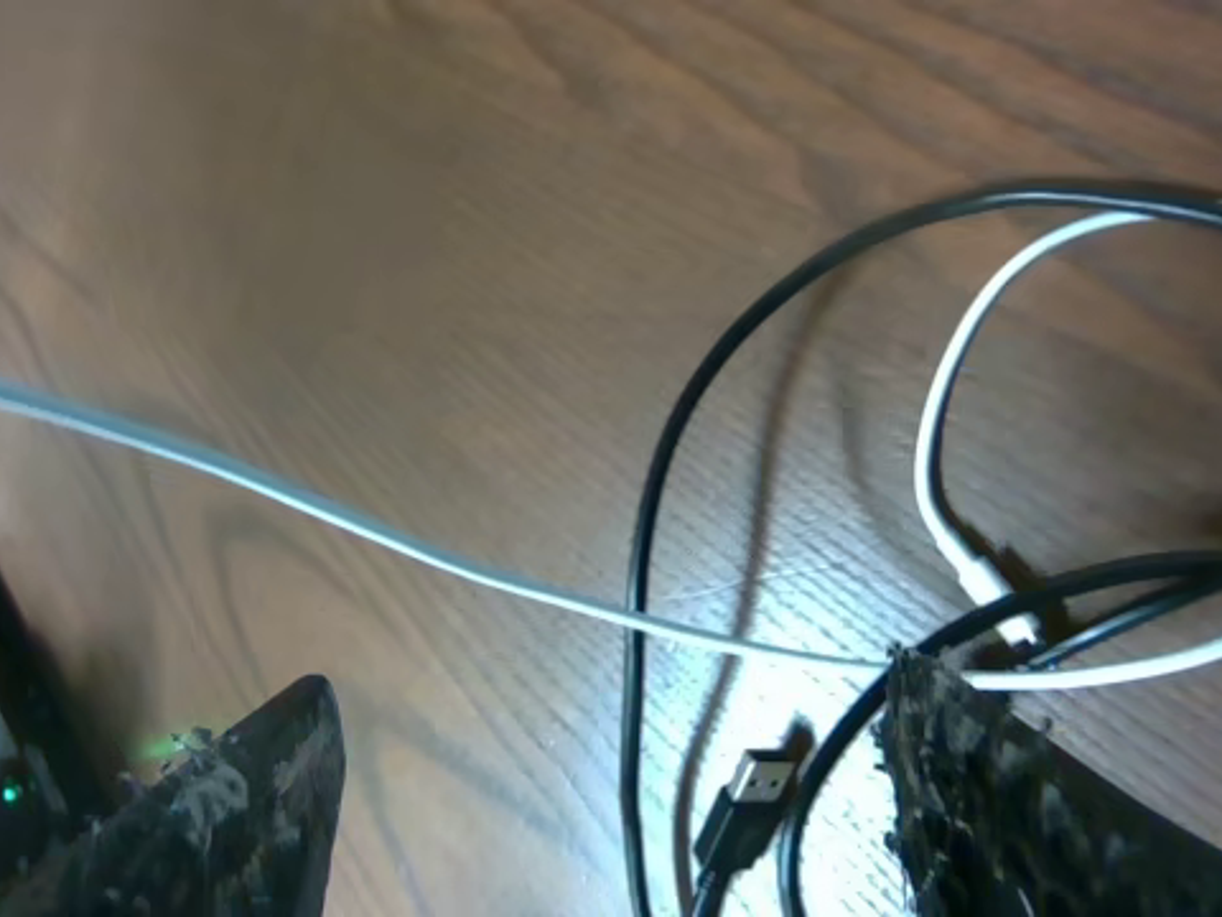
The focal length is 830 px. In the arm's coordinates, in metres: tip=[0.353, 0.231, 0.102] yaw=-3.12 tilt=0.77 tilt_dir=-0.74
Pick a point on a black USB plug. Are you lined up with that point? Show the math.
Black USB plug: pixel (747, 811)
Spot straight below the gripper: (877, 641)
Offset right in the picture ≈ -0.030 m
Offset up in the picture ≈ -0.042 m
Picture right, in the arm's axes = (cos(yaw), sin(yaw)) = (cos(-3.12), sin(-3.12)) = (-1.000, -0.022)
Picture up, in the arm's axes = (-sin(yaw), cos(yaw)) = (0.022, -1.000)
Move = offset right × picture right + offset up × picture up = -0.030 × (-1.000, -0.022) + (-0.042) × (0.022, -1.000) = (0.029, 0.043) m
Target = tip + move = (0.353, 0.231) + (0.029, 0.043) = (0.382, 0.274) m
Distance to move = √(0.029² + 0.043²) = 0.052 m
Lined up (within 0.02 m)? 0.052 ≥ 0.02, so no
